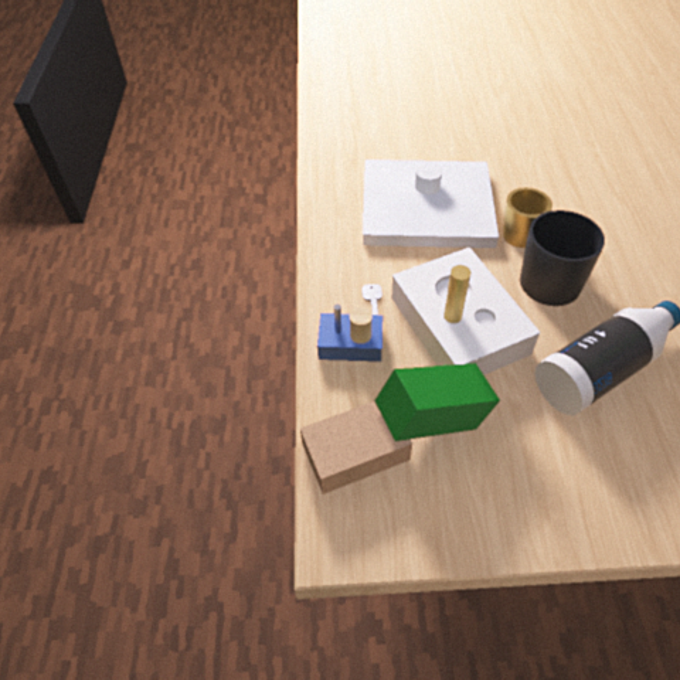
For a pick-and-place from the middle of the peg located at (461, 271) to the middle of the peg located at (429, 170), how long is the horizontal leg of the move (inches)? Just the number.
9.1
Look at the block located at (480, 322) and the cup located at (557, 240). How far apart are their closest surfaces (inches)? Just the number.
1.6
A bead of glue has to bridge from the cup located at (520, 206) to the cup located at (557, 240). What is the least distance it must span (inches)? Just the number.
0.7
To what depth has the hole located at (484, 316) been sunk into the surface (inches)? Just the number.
0.3
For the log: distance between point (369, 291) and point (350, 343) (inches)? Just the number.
3.7
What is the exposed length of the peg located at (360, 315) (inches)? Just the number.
1.2
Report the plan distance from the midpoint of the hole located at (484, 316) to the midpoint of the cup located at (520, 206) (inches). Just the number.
6.9
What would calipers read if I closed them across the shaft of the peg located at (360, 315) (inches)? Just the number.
0.9
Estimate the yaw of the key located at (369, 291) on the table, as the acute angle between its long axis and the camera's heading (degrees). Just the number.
2
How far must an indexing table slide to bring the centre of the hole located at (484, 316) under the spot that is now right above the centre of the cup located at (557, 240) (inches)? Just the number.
4.8
